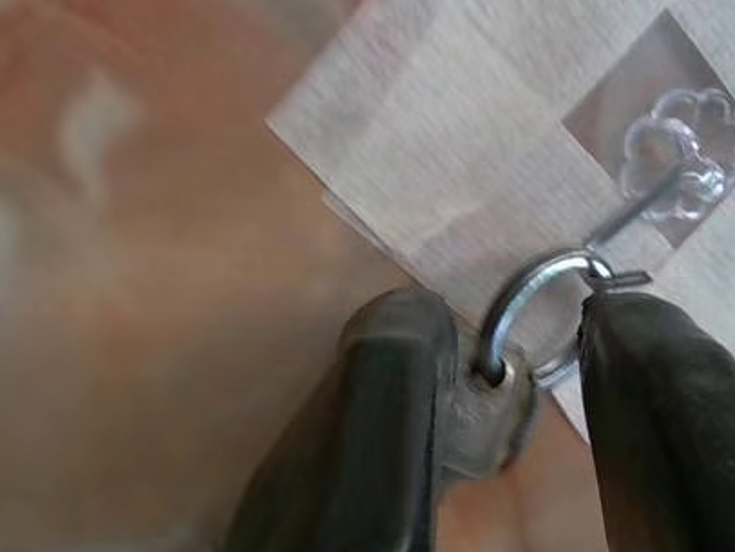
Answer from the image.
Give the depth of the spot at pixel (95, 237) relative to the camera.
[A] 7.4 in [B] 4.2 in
[B]
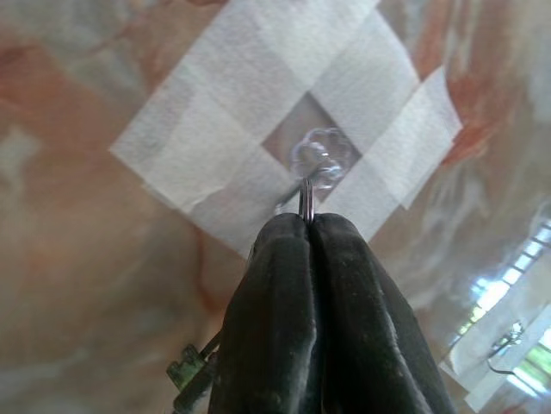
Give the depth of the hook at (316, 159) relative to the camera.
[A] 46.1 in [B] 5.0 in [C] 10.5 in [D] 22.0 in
[B]
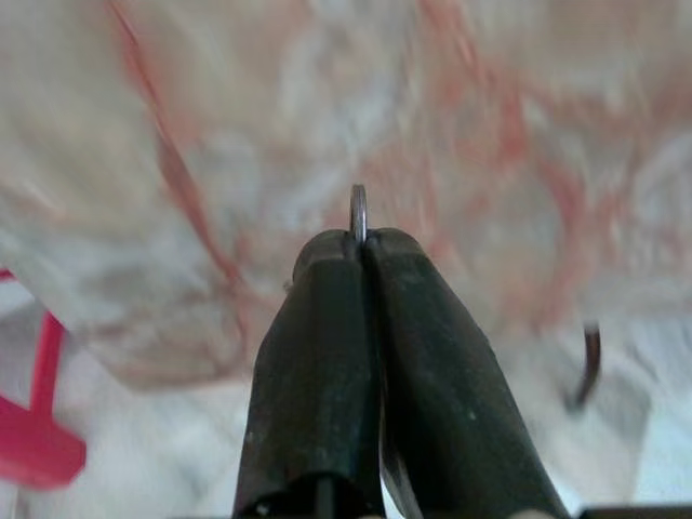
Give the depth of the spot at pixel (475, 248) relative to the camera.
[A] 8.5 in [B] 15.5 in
[B]
